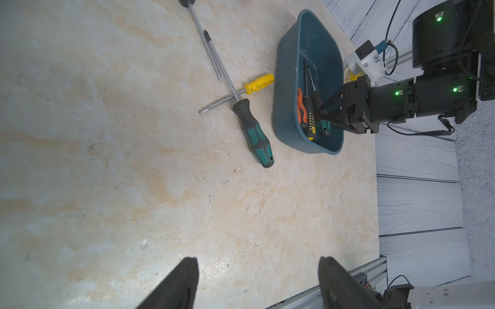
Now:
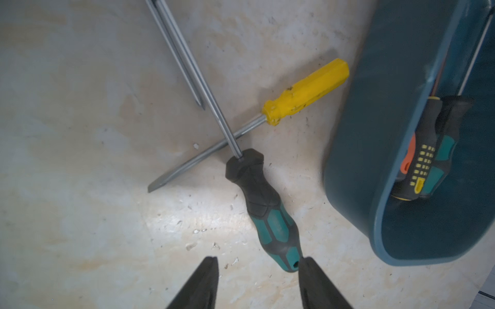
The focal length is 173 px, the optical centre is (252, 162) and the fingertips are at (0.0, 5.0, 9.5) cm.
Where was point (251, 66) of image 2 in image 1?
[237, 71]
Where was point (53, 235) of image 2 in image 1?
[153, 127]
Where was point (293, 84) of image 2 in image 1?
[254, 79]
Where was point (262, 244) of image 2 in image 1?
[252, 148]
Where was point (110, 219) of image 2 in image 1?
[180, 125]
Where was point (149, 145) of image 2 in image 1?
[199, 93]
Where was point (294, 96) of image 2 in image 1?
[256, 82]
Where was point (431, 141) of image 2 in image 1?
[311, 111]
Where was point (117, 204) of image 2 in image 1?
[184, 118]
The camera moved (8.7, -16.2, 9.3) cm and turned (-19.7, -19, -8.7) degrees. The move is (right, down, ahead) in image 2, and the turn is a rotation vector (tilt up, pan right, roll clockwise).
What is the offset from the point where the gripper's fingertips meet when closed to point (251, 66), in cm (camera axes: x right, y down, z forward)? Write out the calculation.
Same point in image 1: (237, 71)
Lens distortion: small, but non-square pixels can throw off triangulation
Depth ~ 11.7 cm
Right of the camera ~ -0.1 cm
Down from the camera ~ -6.1 cm
From the fingertips = (right, down, depth) - fingertips = (-0.1, -6.1, 11.7) - (0.0, 5.0, 9.5) = (-0.1, -11.1, 2.2) cm
Between the fingers? no
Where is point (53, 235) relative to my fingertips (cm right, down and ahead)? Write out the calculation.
Same point in image 1: (153, 127)
Lens distortion: small
Without the rotation = (153, 127) rotated by (19.7, 19, 8.7) degrees = (222, 55)
Shift in y = 55 - 235 = -180 px
Pixels from centre = 55 - 162 = -107 px
Depth = (focal length * move down - pixels from centre * move ahead) / shift = (173 * (-16.2) - (-107) * 9.3) / (-180) = (-2802.6 - (-995.1)) / (-180) = -1807.5 / (-180) = 10.0 cm
Right of the camera ~ -11.6 cm
Down from the camera ~ 3.9 cm
From the fingertips = (right, down, depth) - fingertips = (-11.6, 3.9, 10.0) - (0.0, 5.0, 9.5) = (-11.6, -1.1, 0.5) cm
Between the fingers? no
